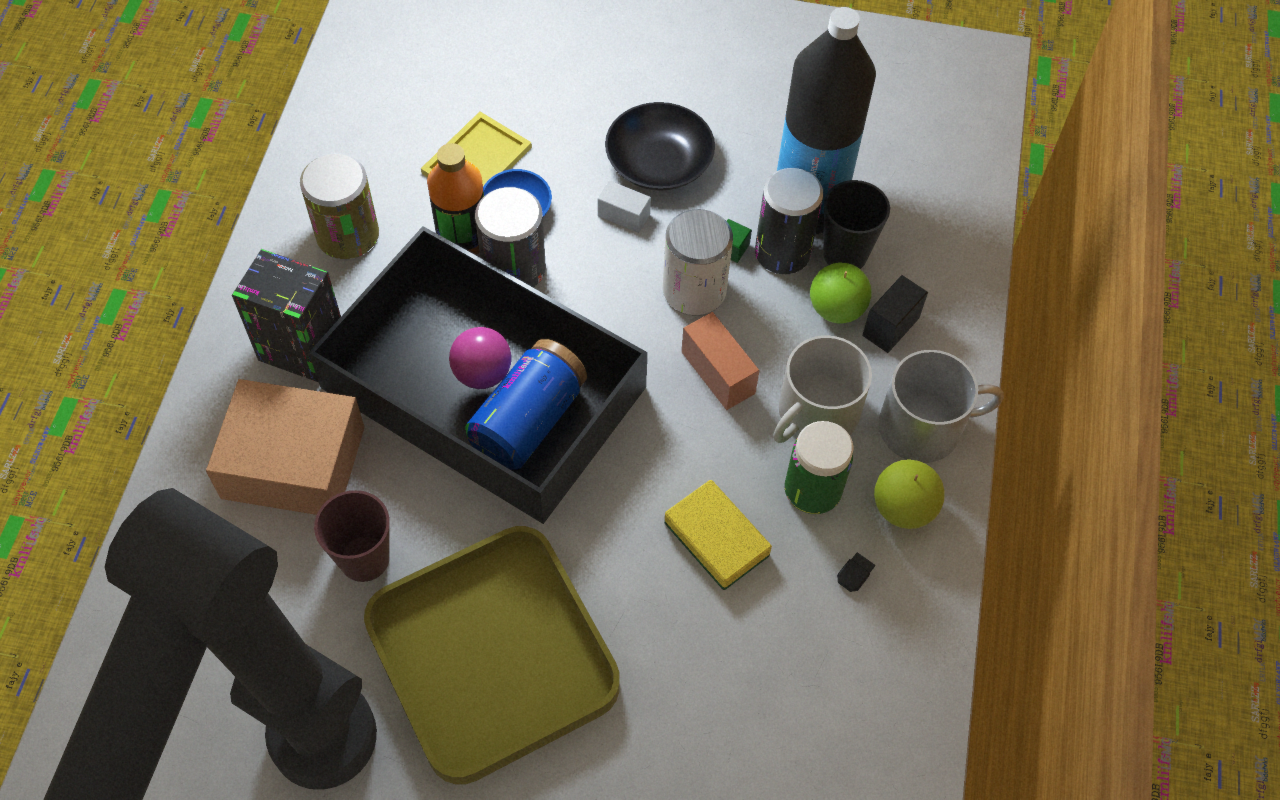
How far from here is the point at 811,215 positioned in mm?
1605

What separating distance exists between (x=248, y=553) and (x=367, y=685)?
503 mm

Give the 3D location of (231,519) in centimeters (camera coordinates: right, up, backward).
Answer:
(-43.0, -12.6, -153.2)

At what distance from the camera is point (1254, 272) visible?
251.6 cm

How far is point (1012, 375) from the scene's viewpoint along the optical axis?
6.814 feet

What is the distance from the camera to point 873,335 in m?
1.641

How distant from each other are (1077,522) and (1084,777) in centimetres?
30.1

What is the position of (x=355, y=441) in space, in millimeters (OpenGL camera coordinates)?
(-305, -44, -1559)

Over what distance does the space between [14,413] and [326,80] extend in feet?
2.945

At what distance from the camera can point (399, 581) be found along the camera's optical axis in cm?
147.2

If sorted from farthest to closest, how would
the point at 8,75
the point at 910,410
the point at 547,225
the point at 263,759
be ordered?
1. the point at 8,75
2. the point at 547,225
3. the point at 910,410
4. the point at 263,759

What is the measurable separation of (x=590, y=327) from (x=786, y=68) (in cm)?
50.4

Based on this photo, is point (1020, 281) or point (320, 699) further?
point (1020, 281)

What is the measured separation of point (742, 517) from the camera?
1.516 meters

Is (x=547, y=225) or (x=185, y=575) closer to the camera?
(x=185, y=575)

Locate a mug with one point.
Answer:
(934, 399)

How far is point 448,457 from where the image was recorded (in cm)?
154.6

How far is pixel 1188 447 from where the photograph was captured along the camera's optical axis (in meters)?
2.345

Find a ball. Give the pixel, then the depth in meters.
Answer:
(480, 358), 1.532 meters
